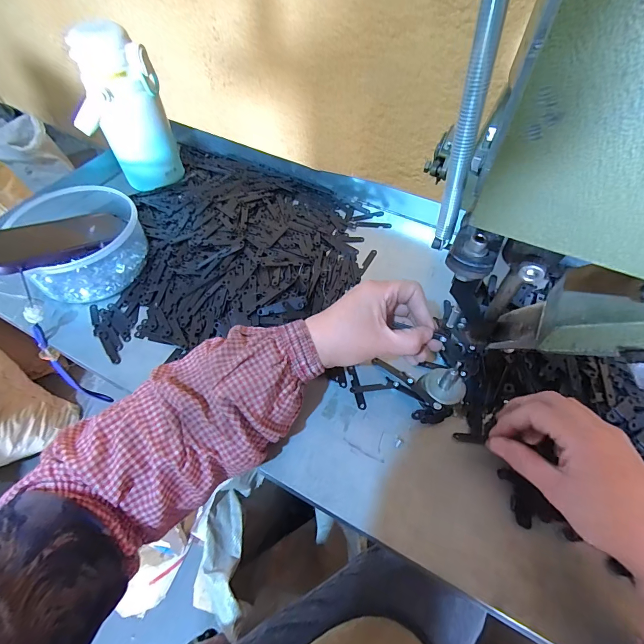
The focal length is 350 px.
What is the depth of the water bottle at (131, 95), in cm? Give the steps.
Opposite edges: (91, 20), (142, 192)
Real size ≈ 25.0 cm
Size in pixels = √((142 − 91)² + (192 − 20)²) = 179 px
Distance from the camera = focal length × real size / size in pixels = 350 × 25.0 / 179 = 48.9 cm
